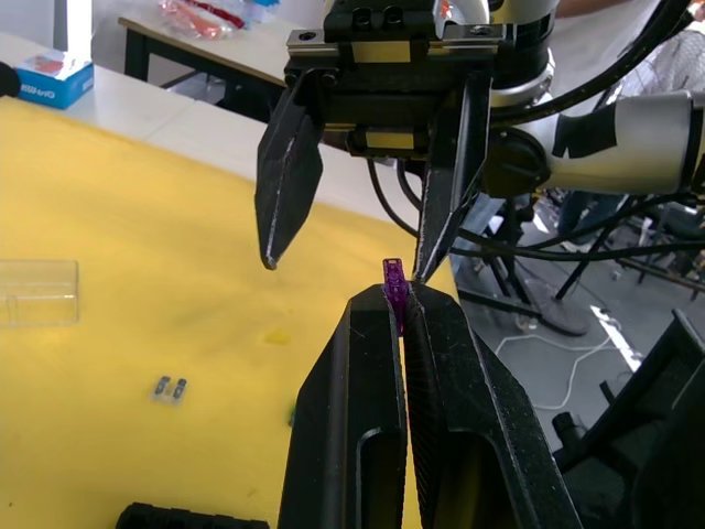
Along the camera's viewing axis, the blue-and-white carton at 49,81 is 48 centimetres out.
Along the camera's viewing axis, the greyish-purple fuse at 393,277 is 10 centimetres out.
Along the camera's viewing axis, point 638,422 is 58 centimetres out.
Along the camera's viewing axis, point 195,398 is 26 centimetres out.
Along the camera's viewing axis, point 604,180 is 28 centimetres out.
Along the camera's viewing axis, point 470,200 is 13 centimetres out.
